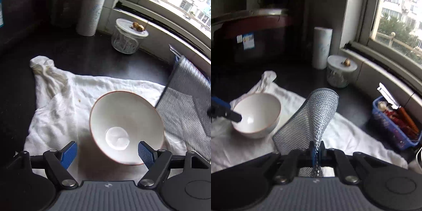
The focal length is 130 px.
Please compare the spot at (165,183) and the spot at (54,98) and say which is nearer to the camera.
spot at (165,183)
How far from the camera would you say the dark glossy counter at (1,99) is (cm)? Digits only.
20.6
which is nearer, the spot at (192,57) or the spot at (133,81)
spot at (133,81)
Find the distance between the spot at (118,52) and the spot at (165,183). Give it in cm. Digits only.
39.1
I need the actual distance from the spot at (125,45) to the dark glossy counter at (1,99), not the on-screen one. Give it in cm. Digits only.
34.8
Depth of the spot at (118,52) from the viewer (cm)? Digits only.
38.7
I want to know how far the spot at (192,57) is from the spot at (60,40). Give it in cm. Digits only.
44.9
